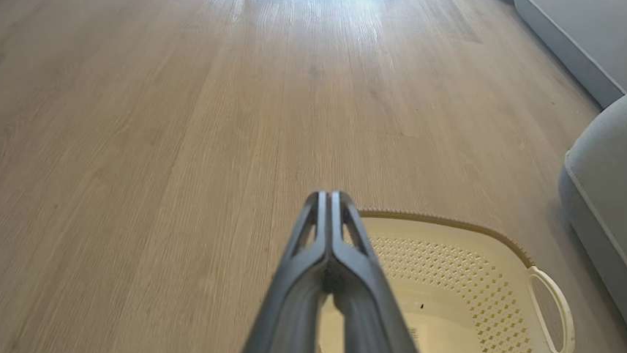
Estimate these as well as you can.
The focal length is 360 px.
Question: Can you tell how far point <55, 145> is from the camera? Use inches.
Answer: The depth is 27.0 inches.

Question: In three-dimensional space, how far apart are point <30, 143> and point <55, 145>? Use inches.
Answer: It comes to 1.7 inches.

Question: whats closer to the camera point <483, 110> or point <63, 108>
Answer: It looks like point <63, 108> is nearer.

Question: What distance is point <473, 341> from the camera at? Use inches.
Answer: 20.3 inches from the camera.

Question: Of the two, point <552, 294> and point <34, 303>, which one is farther back?
Answer: Point <34, 303> is deeper.

